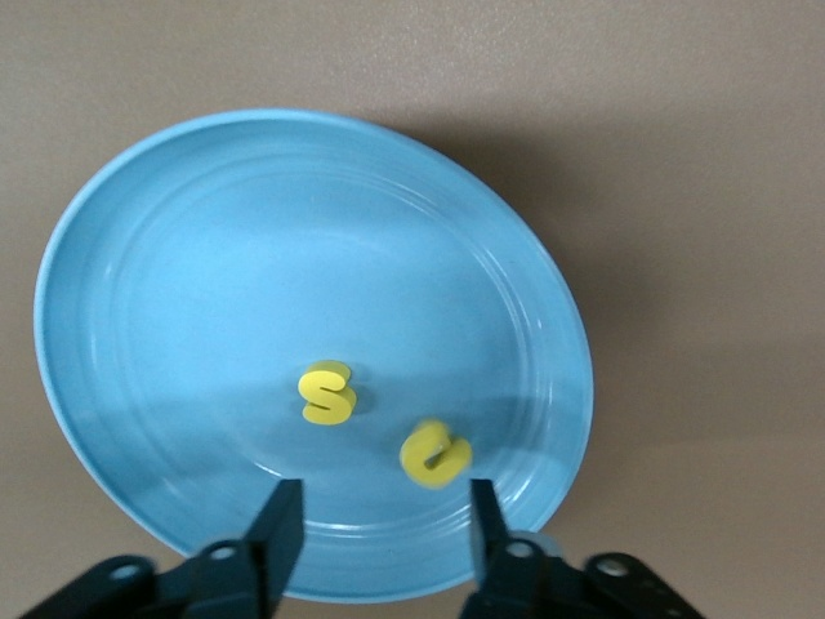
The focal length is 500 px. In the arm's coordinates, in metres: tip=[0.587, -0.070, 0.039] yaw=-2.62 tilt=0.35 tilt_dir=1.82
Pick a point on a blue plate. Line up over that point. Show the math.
Blue plate: pixel (253, 245)
Going straight down, the gripper lands at: (398, 435)
Error right in the picture ≈ -0.048 m
Error up in the picture ≈ 0.076 m
Picture right, in the arm's axes = (cos(yaw), sin(yaw)) = (cos(-2.62), sin(-2.62)) = (-0.867, -0.498)
Picture up, in the arm's axes = (-sin(yaw), cos(yaw)) = (0.498, -0.867)
Move = error right · picture right + error up · picture up = -0.048 · (-0.867, -0.498) + 0.076 · (0.498, -0.867) = (0.079, -0.042) m
Target = tip + move = (0.587, -0.070) + (0.079, -0.042) = (0.666, -0.112) m
Length of the move = √(0.079² + (-0.042)²) = 0.089 m
Lined up to begin with (within 0.02 m)? 0.089 ≥ 0.02, so no
